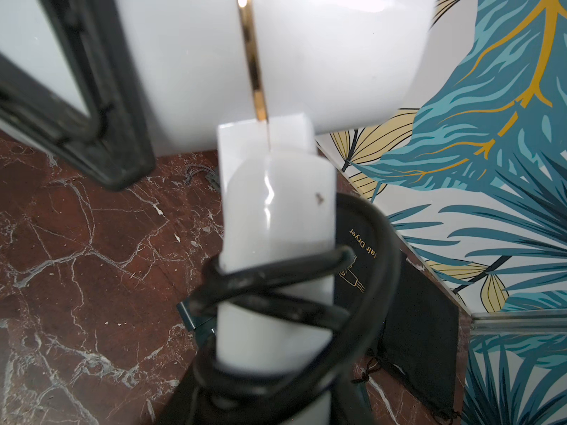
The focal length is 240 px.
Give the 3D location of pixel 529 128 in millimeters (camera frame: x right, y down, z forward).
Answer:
(416, -135, 443)

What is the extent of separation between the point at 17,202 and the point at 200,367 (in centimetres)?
40.1

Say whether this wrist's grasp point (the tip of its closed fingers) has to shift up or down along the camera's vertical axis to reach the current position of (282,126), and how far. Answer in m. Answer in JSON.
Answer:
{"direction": "up", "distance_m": 0.073}

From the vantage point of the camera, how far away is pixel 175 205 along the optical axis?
0.389 meters

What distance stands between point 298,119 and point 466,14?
509 mm

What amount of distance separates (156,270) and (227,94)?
1.142 feet

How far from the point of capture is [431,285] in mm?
612

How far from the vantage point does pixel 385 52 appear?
0.228ft

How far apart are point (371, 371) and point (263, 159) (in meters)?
0.518

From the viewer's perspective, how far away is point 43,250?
285 millimetres

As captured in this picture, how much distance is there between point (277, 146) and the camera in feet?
0.231

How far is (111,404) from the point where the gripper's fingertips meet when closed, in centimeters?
31.2

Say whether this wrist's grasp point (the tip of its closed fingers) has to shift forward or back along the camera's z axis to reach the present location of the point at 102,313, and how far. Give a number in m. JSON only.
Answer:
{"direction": "forward", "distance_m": 0.199}

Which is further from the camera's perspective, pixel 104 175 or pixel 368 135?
pixel 368 135

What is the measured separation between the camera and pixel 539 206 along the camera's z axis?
0.500m

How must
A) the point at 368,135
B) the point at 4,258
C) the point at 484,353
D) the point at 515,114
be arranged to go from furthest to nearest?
the point at 484,353
the point at 368,135
the point at 515,114
the point at 4,258

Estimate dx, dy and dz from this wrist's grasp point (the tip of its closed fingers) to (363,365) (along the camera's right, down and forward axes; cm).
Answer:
(15.2, 21.3, 36.3)

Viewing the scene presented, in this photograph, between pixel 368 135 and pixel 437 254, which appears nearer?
pixel 368 135

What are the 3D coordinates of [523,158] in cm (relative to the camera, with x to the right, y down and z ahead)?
(43.1, -9.2, 47.1)

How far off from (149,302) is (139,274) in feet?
0.133

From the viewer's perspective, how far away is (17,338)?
0.248 m

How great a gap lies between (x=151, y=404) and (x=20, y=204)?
0.984 feet

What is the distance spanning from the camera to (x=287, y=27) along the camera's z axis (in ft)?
0.199

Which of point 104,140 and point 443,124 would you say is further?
point 443,124

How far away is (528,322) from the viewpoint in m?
0.615

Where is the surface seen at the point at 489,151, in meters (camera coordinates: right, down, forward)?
(0.389, -0.108, 0.489)

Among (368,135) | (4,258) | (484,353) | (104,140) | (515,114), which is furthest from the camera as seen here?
(484,353)
